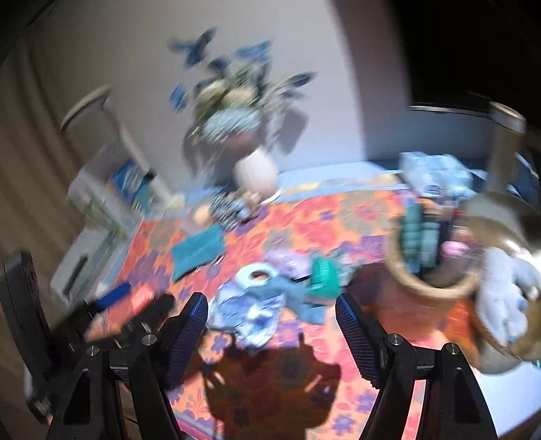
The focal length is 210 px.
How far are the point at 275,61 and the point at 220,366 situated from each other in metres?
0.554

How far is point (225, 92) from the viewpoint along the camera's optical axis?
13.97 inches

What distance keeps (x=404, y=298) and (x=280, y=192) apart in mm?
375

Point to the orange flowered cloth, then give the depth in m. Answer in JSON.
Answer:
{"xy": [337, 215], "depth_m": 0.370}

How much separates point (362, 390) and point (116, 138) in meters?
0.802

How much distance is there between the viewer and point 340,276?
253 mm

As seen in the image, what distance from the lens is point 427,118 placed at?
35.8 cm

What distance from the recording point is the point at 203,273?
375 mm

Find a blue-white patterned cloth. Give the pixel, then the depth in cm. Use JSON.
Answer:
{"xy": [248, 311], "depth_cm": 23.2}

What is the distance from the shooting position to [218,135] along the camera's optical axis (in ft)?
1.204

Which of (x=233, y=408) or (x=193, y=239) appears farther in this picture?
(x=193, y=239)

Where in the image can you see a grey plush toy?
[504, 303]

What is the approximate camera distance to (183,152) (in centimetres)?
58.8

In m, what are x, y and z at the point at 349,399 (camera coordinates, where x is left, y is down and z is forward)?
(-0.086, 0.190, 0.159)

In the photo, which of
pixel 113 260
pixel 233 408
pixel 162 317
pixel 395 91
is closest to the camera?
pixel 162 317

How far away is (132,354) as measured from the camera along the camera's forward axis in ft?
0.181

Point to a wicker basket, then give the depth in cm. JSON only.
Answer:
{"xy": [431, 285], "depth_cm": 13.1}

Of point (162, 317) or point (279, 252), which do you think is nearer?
point (162, 317)

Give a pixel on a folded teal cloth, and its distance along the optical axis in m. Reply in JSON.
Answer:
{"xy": [198, 250], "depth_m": 0.400}

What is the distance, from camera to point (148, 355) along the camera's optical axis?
0.057 m

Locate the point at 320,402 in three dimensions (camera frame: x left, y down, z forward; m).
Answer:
(-0.055, 0.197, 0.168)

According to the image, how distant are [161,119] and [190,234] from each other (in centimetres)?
34.9
